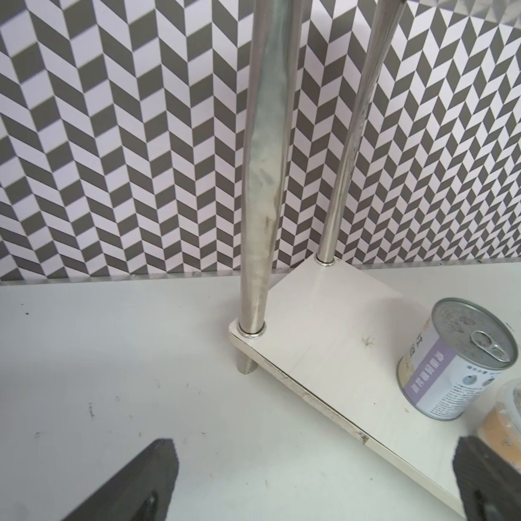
Could you tell me how long the silver can is in the real world?
[A] 39.6cm
[B] 73.6cm
[C] 21.3cm
[D] 11.5cm
D
